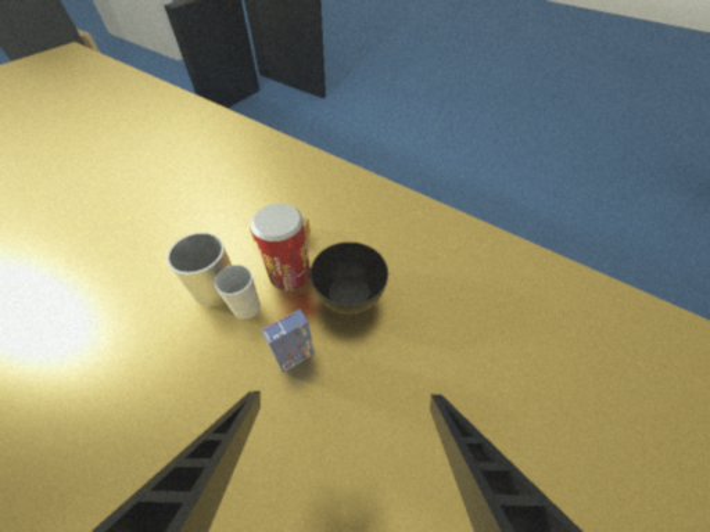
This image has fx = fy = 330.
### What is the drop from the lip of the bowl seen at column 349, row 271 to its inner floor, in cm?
5.5

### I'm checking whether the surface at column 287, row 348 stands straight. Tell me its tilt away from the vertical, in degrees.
0

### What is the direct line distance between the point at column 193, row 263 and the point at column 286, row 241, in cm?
17.2

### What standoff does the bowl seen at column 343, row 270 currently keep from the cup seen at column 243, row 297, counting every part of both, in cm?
7.4

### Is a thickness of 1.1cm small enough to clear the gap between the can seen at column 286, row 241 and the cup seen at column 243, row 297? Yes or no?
Yes.

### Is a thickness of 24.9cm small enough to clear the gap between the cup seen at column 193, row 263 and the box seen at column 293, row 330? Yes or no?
No.

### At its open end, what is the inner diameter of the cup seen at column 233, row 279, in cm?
4.4

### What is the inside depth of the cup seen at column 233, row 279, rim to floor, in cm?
6.8

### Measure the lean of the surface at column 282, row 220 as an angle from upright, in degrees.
90

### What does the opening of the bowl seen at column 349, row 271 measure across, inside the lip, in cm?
10.5

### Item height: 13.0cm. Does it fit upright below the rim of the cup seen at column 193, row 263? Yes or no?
No.

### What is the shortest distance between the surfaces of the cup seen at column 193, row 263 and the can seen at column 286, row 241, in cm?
4.3

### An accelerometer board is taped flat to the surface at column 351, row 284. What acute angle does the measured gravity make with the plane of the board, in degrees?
89

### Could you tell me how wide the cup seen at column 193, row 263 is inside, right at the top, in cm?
6.7

